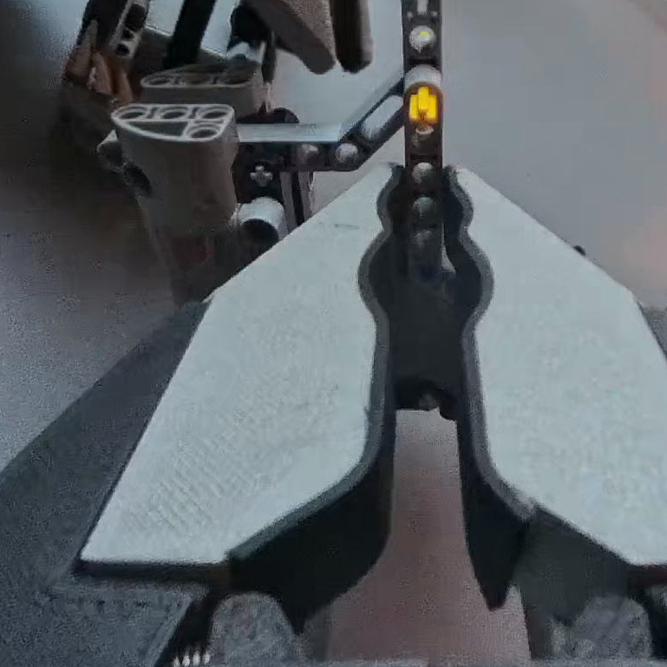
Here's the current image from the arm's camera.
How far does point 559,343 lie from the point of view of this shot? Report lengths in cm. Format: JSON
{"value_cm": 8.7}
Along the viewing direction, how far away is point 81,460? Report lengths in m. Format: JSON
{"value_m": 0.080}
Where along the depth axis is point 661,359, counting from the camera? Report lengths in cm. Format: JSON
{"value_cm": 8.3}
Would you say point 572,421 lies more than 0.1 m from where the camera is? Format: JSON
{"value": false}
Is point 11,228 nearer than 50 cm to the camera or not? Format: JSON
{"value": true}
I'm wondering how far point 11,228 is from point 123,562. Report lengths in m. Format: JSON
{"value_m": 0.147}
